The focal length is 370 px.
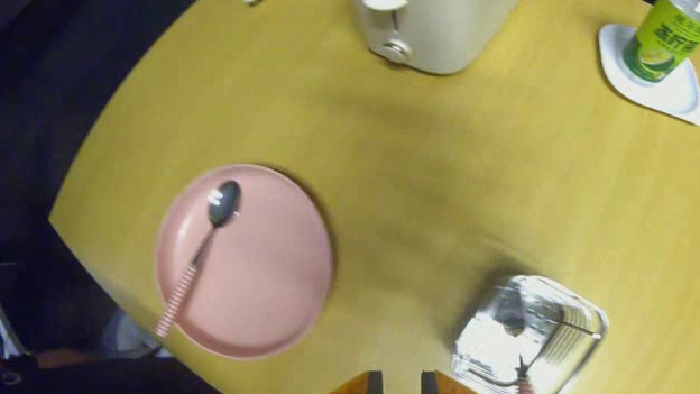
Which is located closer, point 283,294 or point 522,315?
point 522,315

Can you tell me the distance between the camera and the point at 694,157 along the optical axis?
26.6cm

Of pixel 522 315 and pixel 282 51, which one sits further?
pixel 282 51

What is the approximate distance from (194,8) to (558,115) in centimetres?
62.3

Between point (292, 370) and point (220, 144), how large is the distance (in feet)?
0.983

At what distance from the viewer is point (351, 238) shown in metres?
0.344

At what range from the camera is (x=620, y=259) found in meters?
0.265

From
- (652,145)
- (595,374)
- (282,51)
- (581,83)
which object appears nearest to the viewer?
(595,374)

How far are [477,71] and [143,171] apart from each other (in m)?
0.440

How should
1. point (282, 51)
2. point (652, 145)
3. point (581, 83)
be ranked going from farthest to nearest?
point (282, 51) > point (581, 83) > point (652, 145)

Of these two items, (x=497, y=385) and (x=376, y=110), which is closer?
(x=497, y=385)

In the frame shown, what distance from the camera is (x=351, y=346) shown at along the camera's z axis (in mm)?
314

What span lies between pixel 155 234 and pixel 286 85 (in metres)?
0.258

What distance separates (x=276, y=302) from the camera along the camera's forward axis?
33.9cm

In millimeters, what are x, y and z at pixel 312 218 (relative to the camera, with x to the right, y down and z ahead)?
(-36, 23, 346)

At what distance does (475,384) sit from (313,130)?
0.330 meters

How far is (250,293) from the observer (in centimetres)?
35.0

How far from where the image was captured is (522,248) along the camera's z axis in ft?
0.975

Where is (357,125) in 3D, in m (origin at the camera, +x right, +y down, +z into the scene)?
(0.006, -0.086, 0.377)

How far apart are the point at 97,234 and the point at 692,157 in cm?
77.4

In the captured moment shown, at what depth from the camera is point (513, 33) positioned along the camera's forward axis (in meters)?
0.366

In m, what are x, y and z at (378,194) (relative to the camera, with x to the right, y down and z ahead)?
(0.027, -0.003, 0.348)

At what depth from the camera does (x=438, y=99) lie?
0.362m
